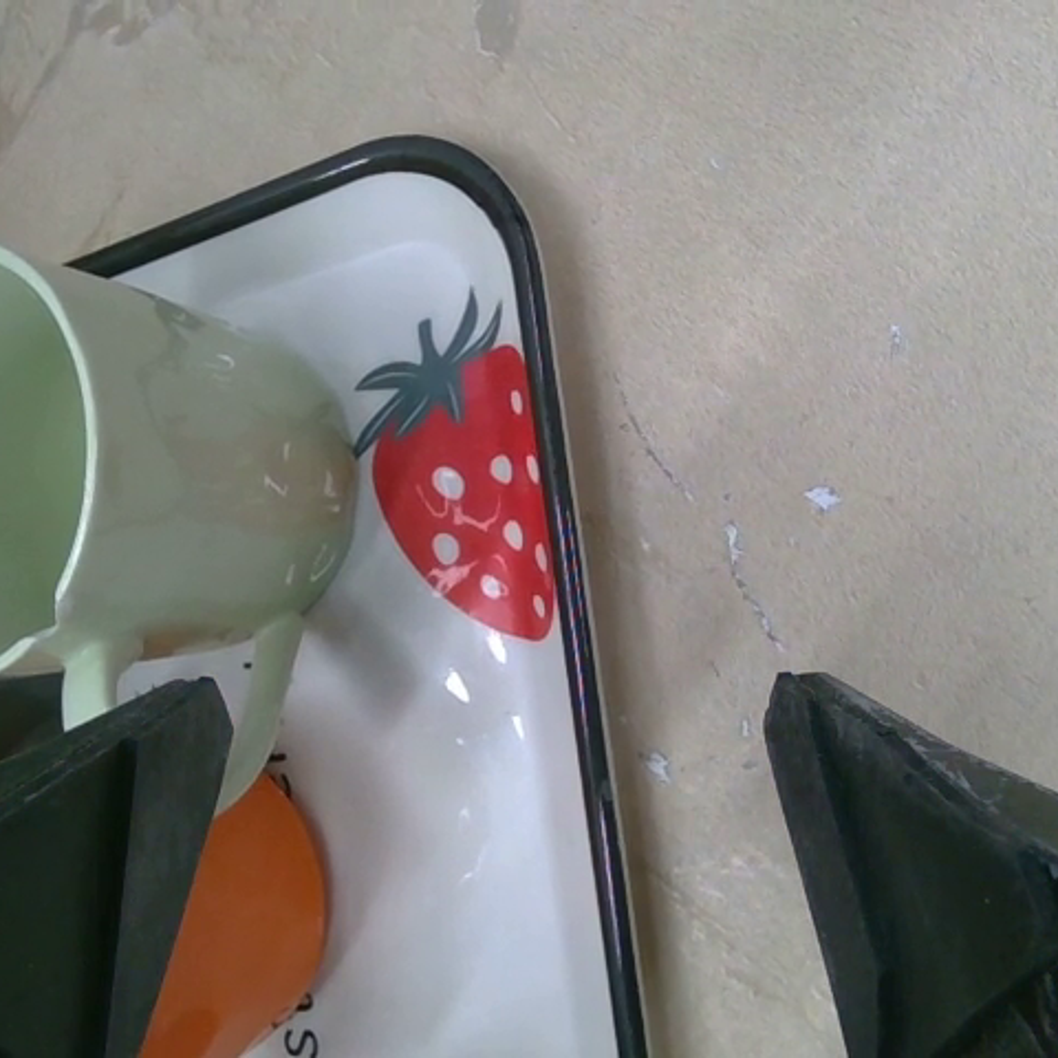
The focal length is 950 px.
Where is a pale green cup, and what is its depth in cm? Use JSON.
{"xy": [104, 395], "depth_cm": 17.1}
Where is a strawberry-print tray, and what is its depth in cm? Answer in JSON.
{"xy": [369, 263], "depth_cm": 24.9}
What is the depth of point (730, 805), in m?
0.210
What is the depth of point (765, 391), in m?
0.210
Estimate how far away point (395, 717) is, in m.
0.243
